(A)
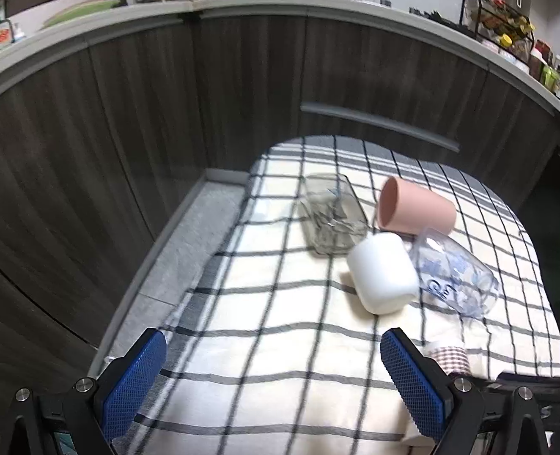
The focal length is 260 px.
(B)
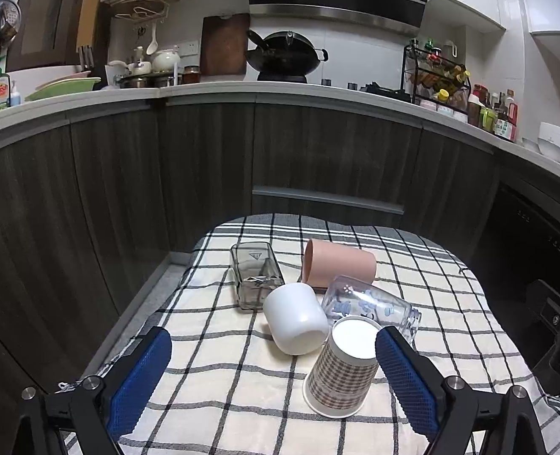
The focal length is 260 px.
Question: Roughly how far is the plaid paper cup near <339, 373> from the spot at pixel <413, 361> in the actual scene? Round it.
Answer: About 14 cm.

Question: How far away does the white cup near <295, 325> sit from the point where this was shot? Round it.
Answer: About 26 cm.

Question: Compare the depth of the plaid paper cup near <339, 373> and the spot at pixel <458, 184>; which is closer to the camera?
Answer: The plaid paper cup near <339, 373>.

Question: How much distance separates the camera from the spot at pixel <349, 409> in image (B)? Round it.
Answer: About 20 cm.

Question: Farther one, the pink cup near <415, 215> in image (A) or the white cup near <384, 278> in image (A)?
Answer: The pink cup.

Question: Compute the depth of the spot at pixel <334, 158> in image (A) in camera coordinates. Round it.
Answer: About 47 cm.

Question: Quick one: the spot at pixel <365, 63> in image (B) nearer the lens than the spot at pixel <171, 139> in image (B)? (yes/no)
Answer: No.

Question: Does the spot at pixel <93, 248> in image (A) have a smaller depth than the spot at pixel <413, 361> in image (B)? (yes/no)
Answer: No.

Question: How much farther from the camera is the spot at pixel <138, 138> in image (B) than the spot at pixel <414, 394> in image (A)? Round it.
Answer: 70 cm.

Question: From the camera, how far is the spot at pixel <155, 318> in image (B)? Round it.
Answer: About 30 cm.

